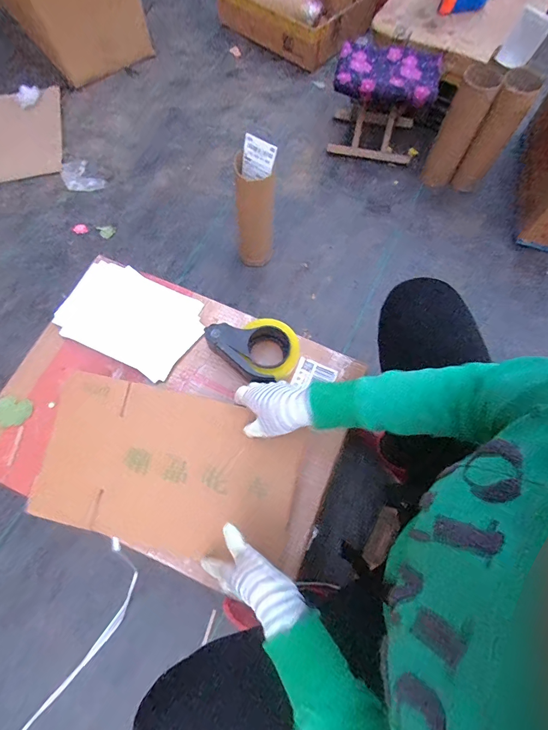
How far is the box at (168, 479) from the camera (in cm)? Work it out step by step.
Edge pixels: (48, 444), (291, 501)
Real span ≈ 39.8 cm
Apparent span = √((291 - 48)² + (501 - 444)²) = 250 px
Focal length ≈ 360 px
Depth = focal length · real span / apparent span = 360 · 39.8 / 250 = 57.3 cm
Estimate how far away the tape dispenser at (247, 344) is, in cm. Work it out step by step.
Edge pixels: (206, 341), (299, 341)
Real span ≈ 16.9 cm
Apparent span = 299 - 206 = 93 px
Depth = focal length · real span / apparent span = 360 · 16.9 / 93 = 65.4 cm
